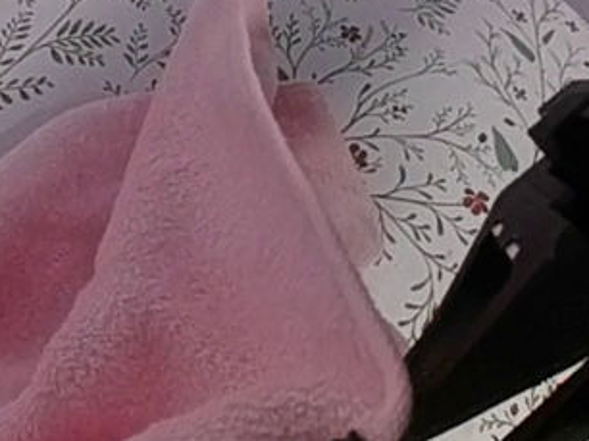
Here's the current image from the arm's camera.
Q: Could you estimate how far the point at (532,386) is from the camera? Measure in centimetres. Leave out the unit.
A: 12.2
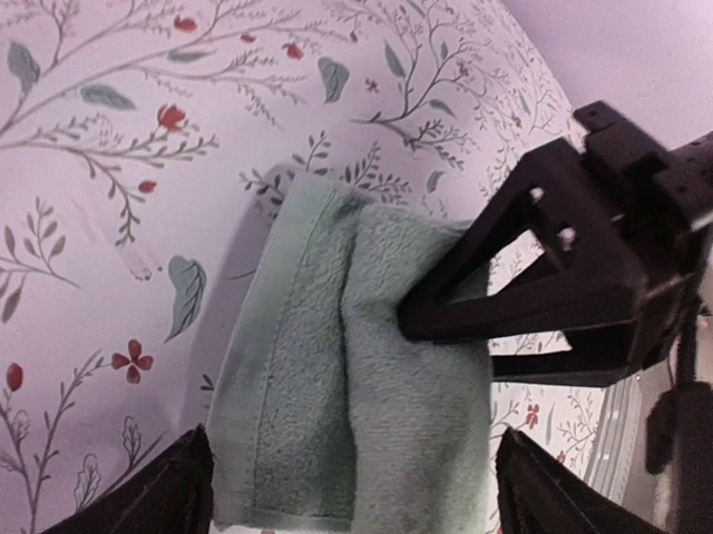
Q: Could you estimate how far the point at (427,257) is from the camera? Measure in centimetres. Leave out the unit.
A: 13.1
